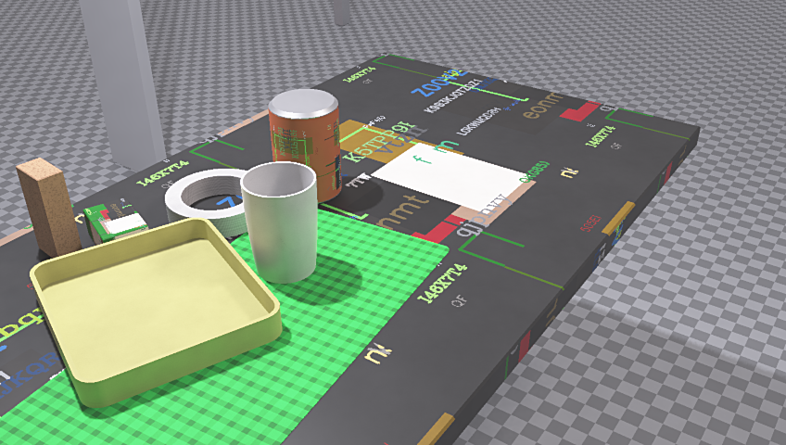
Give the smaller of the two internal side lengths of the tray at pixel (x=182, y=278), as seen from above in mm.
163

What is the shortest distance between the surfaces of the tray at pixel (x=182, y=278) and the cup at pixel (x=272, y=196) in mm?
13

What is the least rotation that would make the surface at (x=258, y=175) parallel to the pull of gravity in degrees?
0

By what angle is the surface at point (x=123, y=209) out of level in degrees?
0

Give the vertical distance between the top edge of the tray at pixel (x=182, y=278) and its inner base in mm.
22

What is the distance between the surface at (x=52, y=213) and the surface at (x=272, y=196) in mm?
207

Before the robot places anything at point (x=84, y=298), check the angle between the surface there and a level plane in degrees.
0

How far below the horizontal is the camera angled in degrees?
32

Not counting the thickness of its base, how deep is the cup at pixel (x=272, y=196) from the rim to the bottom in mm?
91

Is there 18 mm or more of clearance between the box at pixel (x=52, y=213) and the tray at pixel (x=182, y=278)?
Yes.

